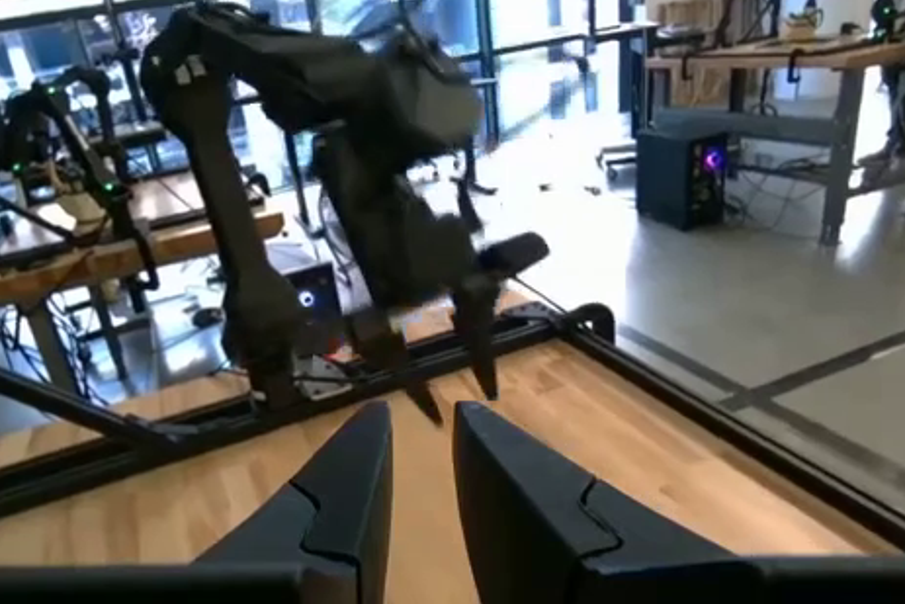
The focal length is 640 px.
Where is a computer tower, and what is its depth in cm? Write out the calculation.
Location: (681, 153)
Opposite edges: (683, 128), (683, 229)
Apparent size = 229 - 128 = 101 px
True size: about 52.1 cm
Distance from the camera = focal length * true size / apparent size = 640 * 52.1 / 101 = 330.1 cm
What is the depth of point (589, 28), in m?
4.598
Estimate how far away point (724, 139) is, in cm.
325.7
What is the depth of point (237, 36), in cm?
48.9
